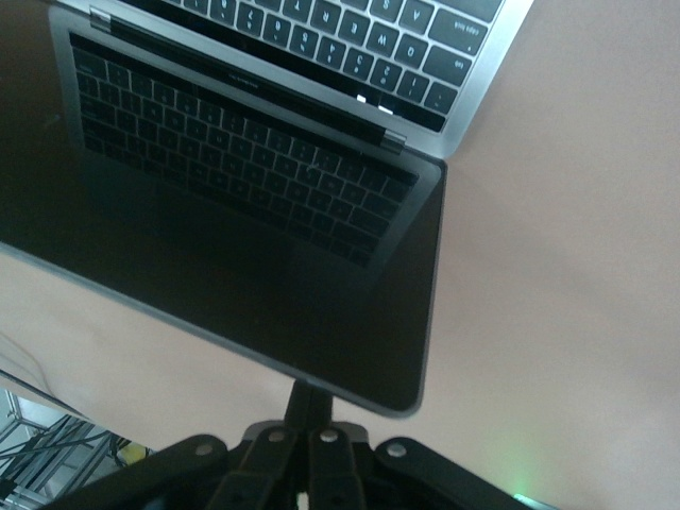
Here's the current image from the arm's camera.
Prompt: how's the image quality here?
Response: a bit soft and grainy, with a washed-out look

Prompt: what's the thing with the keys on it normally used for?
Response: It's a laptop, used for computing tasks like typing, browsing and running software.

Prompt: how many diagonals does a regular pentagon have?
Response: five

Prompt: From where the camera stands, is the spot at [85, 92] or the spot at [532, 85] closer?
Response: Closer: the spot at [85, 92]

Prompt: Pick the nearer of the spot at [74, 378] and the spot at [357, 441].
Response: the spot at [357, 441]

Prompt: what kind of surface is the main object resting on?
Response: It's on a plain, smooth, light pinkish-beige surface that looks like a tabletop.

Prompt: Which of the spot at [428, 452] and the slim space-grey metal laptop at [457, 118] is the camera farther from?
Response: The slim space-grey metal laptop at [457, 118] is the more distant one.

